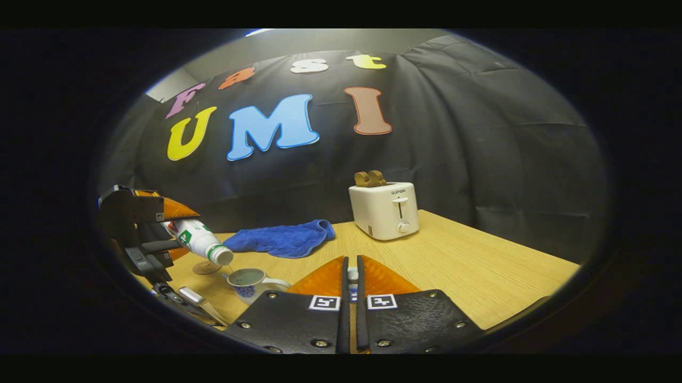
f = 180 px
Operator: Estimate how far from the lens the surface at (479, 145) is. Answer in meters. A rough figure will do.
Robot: Approx. 0.38 m.
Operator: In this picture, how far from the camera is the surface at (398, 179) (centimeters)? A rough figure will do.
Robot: Approx. 64 cm.
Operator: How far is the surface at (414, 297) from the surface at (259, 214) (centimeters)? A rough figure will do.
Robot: Approx. 67 cm.
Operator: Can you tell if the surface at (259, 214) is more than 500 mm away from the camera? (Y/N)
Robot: Y.
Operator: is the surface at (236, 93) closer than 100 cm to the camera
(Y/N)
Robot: Y.
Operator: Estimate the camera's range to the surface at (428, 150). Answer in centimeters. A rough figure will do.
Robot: Approx. 55 cm.
